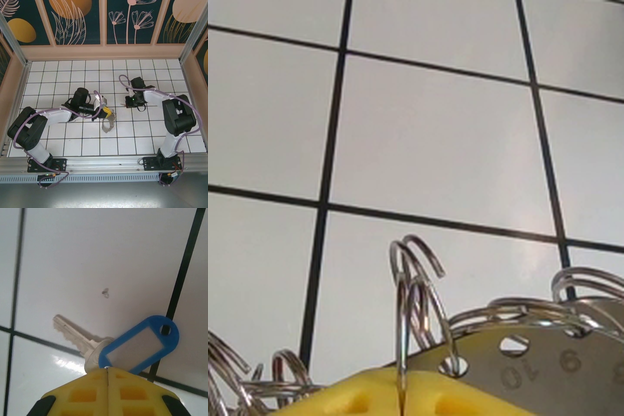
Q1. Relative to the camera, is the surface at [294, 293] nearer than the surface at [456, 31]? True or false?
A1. true

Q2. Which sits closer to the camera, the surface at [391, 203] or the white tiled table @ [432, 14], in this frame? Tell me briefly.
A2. Looks like the surface at [391, 203].

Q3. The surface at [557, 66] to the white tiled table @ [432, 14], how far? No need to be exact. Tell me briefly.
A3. ~7 cm

